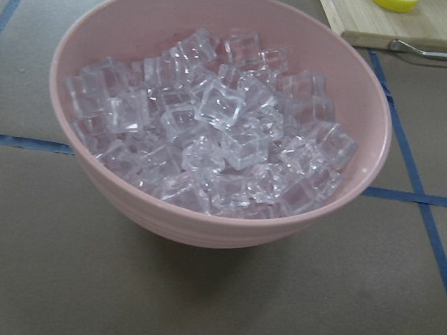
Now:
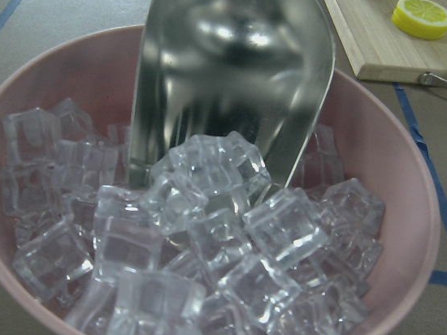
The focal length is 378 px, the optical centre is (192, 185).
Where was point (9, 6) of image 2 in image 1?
out of view
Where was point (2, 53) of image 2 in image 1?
[29, 11]
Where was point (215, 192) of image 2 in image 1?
moved
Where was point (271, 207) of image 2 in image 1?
moved
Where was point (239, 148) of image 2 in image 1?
moved
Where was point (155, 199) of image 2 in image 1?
moved
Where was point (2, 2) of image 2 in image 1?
out of view
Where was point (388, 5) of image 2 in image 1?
out of view
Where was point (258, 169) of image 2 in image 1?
moved
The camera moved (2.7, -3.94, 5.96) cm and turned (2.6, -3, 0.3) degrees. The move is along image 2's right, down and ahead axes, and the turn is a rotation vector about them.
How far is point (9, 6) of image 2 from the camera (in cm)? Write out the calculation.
Same point in image 1: out of view, so can't triangulate
Depth by eye ≈ 39.4 cm
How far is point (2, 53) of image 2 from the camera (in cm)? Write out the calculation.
Same point in image 1: (29, 11)
Lens distortion: small
Corrected for the turn = (29, 11) rotated by (-2.6, 3, -0.3) degrees = (54, 35)
Disparity in x = 54 − 2 = 52 px
Pixels from centre = 54 − 192 = -138 px
Depth = (focal length × move right − pixels from centre × move ahead) / disparity = (378 × 2.7 − (-138) × 5.96) / 52 = (1020.6 − (-822.48)) / 52 = 1843.08 / 52 = 35.4 cm
